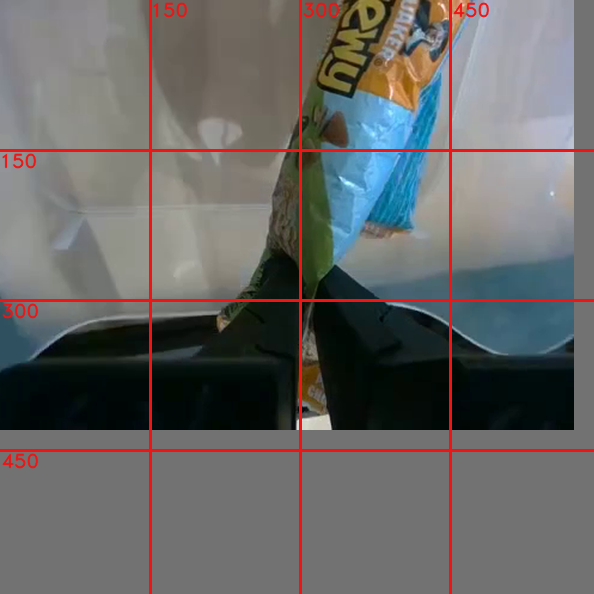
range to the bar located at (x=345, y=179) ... 8.6 centimetres.
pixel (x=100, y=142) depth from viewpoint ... 15.0 centimetres.
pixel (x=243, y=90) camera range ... 14.7 centimetres.
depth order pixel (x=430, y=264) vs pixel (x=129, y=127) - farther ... Pixel (x=430, y=264).
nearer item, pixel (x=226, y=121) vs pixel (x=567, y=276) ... Pixel (x=226, y=121).
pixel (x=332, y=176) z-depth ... 8.7 centimetres.
